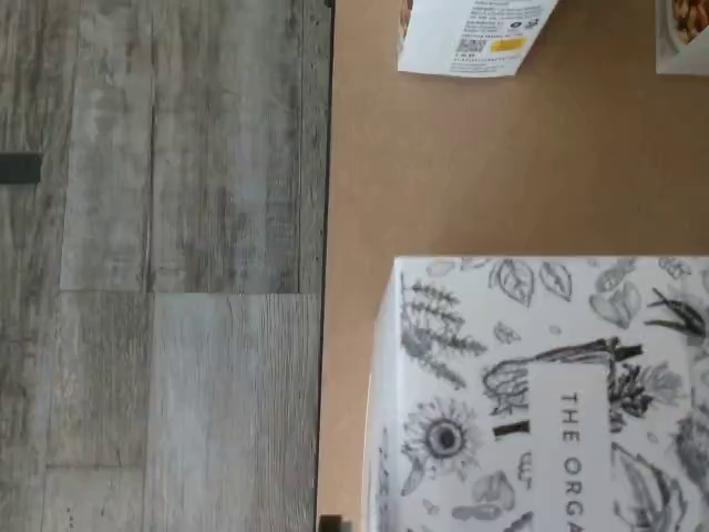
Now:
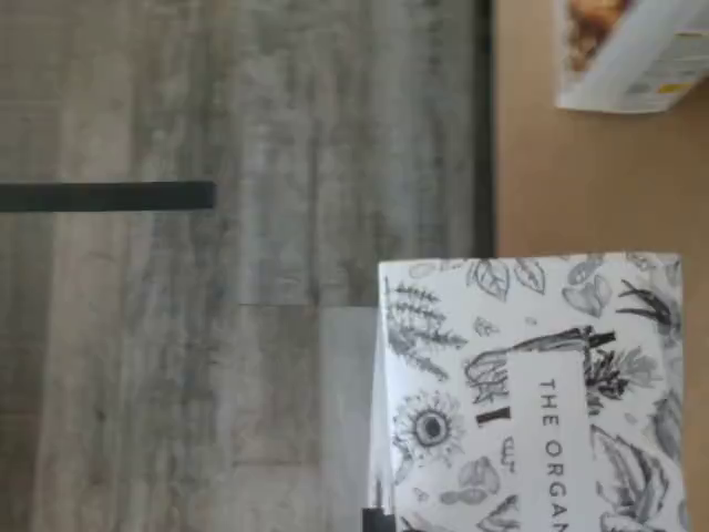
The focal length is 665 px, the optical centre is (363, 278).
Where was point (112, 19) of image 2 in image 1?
out of view
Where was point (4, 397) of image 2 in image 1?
out of view
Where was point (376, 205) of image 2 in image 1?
[221, 181]
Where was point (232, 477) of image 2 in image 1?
[45, 482]
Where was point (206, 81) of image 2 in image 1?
[36, 42]
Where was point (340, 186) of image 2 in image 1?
[182, 159]
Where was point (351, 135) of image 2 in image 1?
[196, 103]
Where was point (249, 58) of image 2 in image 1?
[86, 17]
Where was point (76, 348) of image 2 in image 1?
out of view
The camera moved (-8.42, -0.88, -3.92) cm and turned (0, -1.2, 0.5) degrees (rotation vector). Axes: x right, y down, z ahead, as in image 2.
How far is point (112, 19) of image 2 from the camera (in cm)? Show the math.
Same point in image 1: out of view, so can't triangulate
Depth ≈ 45.2 cm
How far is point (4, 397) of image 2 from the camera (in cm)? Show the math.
Same point in image 1: out of view, so can't triangulate
Depth ≈ 41.5 cm
